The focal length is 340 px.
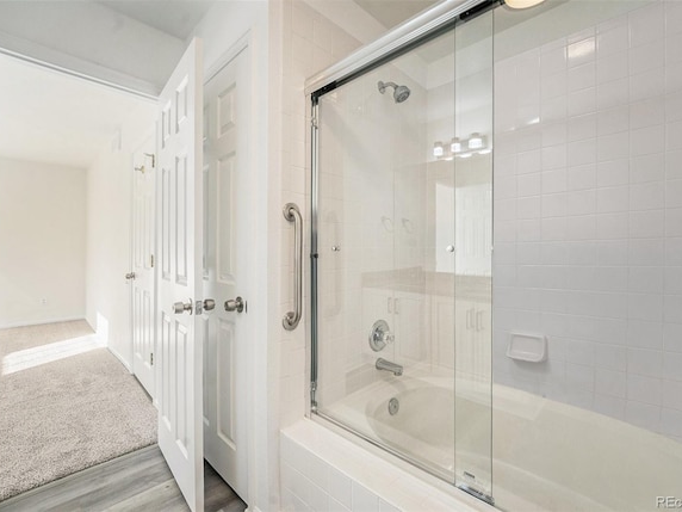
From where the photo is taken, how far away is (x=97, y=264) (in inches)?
191

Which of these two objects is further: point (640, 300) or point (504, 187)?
point (504, 187)

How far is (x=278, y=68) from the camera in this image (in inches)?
57.0

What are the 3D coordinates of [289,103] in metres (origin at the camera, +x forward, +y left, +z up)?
(1.49, 0.22, 0.66)

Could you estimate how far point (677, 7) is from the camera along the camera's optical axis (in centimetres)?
141

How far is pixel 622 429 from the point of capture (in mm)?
1532

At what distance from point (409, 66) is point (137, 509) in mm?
2319

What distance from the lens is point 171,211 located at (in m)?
1.69

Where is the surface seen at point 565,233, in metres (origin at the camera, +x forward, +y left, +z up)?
(1.75, -1.18, 0.12)

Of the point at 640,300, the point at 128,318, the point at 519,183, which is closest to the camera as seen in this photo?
the point at 640,300

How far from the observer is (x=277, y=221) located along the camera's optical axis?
1466 millimetres

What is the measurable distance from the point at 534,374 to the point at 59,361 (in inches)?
168

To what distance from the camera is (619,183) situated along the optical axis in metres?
1.60

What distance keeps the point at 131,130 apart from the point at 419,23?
9.80ft

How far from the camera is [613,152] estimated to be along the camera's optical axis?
1609 millimetres

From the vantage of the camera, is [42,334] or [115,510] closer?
[115,510]

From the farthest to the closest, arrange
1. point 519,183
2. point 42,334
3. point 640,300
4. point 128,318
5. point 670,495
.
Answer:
point 42,334 > point 128,318 > point 519,183 > point 640,300 > point 670,495

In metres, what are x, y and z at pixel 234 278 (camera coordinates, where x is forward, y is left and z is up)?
(1.67, 0.51, -0.11)

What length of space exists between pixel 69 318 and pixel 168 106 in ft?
17.5

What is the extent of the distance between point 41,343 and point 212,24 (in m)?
4.37

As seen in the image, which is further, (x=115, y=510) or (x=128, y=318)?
(x=128, y=318)

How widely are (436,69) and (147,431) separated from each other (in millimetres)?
2635

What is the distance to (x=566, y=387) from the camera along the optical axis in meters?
1.74
